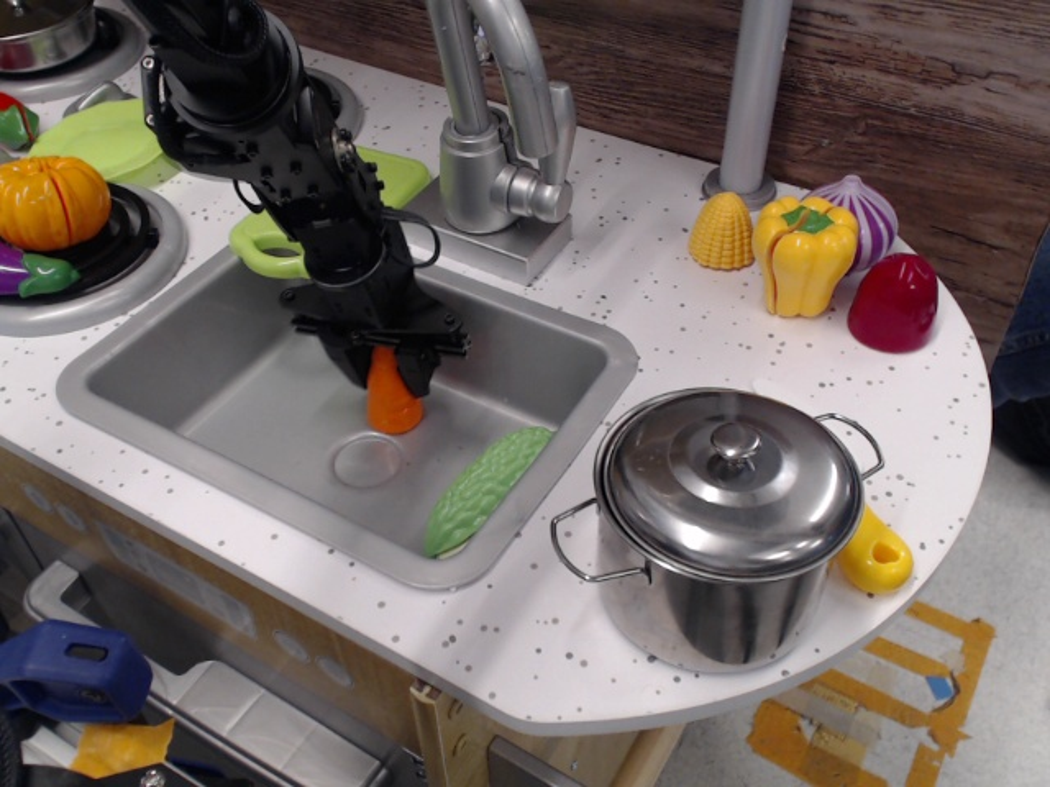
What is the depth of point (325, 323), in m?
0.540
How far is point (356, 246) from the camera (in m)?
0.472
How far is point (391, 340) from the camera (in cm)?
53.6
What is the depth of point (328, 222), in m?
0.458
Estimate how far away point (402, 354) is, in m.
0.526
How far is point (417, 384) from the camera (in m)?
0.549
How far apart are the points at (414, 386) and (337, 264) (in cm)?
9.6
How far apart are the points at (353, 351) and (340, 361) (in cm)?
0.9
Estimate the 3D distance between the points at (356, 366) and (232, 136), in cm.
22.1
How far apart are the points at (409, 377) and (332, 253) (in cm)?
9.6
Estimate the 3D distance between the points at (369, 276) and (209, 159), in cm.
11.9
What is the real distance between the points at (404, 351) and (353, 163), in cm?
11.7
